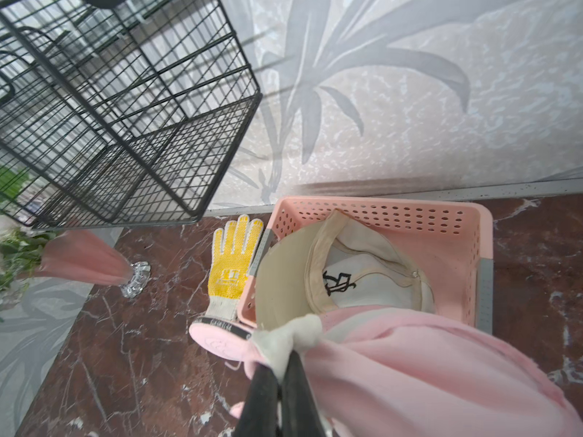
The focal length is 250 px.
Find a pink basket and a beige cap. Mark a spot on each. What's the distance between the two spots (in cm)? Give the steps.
Pink basket: at (442, 232), depth ≈ 35.5 cm
Beige cap: at (335, 266), depth ≈ 35.5 cm
Gap in the image plane ≈ 16.2 cm
Depth gap = 35.5 - 35.5 = 0.0 cm
Distance = √(gap in the image plane² + depth gap²) = √(16.2² + 0.0²) = 16.2 cm
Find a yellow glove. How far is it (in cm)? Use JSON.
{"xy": [235, 240], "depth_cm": 53.8}
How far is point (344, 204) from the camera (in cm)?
39.1
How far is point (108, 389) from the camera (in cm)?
52.6
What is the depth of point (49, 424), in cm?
55.8
